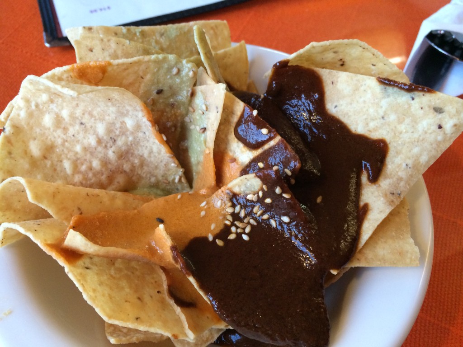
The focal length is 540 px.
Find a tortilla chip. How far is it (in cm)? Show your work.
Location: (164, 35)
Opposite edges: (65, 31), (229, 38)
Size in the image = √((229 - 65)² + (38 - 31)²) = 164 px
True size ≈ 7.0 cm
Distance = focal length × true size / size in the image = 540 × 7.0 / 164 = 23.0 cm
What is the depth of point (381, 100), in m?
0.191
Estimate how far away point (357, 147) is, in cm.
19.1
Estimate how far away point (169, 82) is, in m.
0.205
